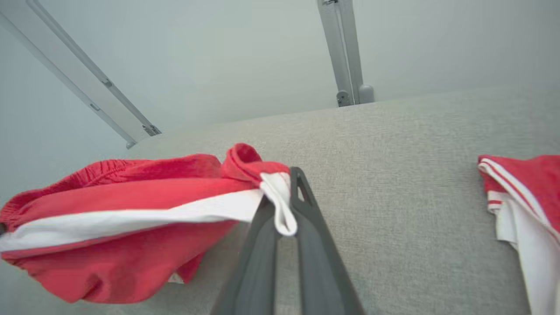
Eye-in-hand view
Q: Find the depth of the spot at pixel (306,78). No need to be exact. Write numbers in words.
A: Sixty-five centimetres
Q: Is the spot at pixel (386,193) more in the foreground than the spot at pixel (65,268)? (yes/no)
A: No
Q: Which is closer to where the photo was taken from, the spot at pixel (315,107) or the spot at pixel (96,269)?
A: The spot at pixel (96,269)
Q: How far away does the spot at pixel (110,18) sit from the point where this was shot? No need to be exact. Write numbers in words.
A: Seventy centimetres
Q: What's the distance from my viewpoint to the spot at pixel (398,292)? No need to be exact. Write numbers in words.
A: Seventeen centimetres
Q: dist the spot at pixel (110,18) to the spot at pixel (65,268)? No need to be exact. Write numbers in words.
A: Eighty-seven centimetres
